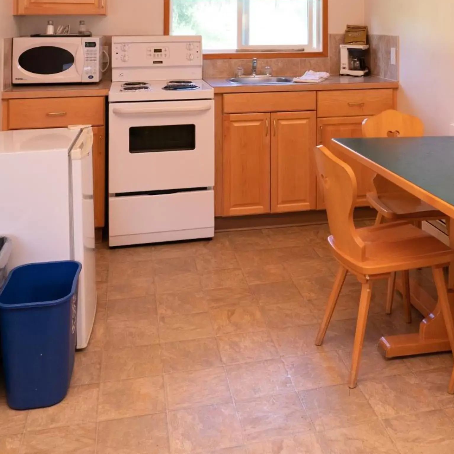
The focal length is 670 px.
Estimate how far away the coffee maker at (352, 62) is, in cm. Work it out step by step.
Endpoints: (354, 44), (355, 76)
Physical span ≈ 22.5 cm
Span in pixels = √((355 − 354)² + (76 − 44)²) = 32 px
Distance = focal length × physical span / span in pixels = 670 × 22.5 / 32 = 471.1 cm
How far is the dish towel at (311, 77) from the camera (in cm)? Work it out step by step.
Endpoints: (294, 77), (328, 77)
Physical span ≈ 22.5 cm
Span in pixels = 328 − 294 = 34 px
Distance = focal length × physical span / span in pixels = 670 × 22.5 / 34 = 443.4 cm
